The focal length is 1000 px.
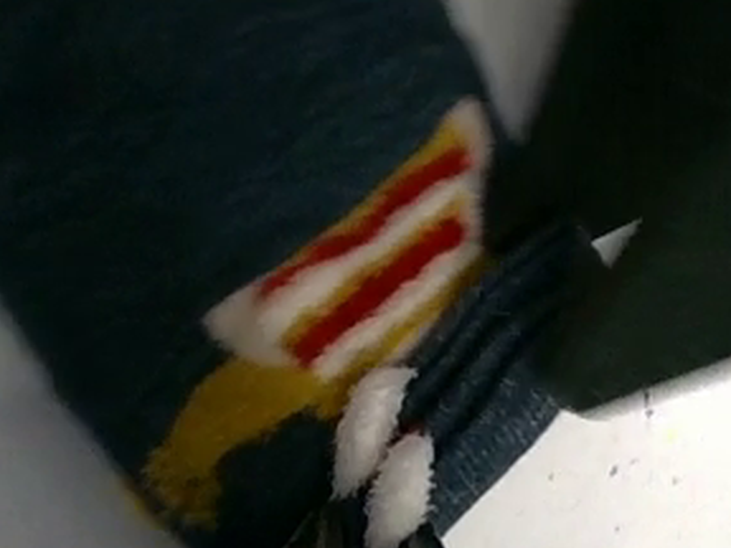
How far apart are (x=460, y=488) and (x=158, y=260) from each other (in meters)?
0.06

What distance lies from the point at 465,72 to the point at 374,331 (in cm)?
4.3

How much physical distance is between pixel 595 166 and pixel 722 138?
1.70 inches

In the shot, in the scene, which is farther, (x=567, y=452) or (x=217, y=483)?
(x=567, y=452)

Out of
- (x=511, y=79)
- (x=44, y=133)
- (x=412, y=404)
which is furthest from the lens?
(x=511, y=79)

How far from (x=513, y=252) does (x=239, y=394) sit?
0.173 ft

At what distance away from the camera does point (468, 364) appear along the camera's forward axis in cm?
15.5

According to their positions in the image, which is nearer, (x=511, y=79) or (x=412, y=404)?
(x=412, y=404)

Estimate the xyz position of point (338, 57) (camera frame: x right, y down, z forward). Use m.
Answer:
(-0.004, -0.030, 0.146)

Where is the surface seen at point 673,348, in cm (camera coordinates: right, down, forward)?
(4.4, 1.1, 13.9)

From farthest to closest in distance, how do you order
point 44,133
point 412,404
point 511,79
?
point 511,79, point 412,404, point 44,133

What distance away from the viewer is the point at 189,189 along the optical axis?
0.13 metres

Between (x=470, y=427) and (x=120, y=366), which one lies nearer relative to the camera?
(x=120, y=366)

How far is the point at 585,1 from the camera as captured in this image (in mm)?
147

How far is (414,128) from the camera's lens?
0.15m

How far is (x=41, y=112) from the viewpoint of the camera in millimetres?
123

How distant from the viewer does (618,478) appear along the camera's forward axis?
0.20m

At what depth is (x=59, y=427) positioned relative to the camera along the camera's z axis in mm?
132

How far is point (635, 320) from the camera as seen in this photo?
0.14 m

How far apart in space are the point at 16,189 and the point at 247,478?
0.05 metres

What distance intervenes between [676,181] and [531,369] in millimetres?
47

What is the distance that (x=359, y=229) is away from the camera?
0.484 ft

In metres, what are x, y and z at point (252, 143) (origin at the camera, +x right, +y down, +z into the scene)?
(-0.015, -0.017, 0.137)
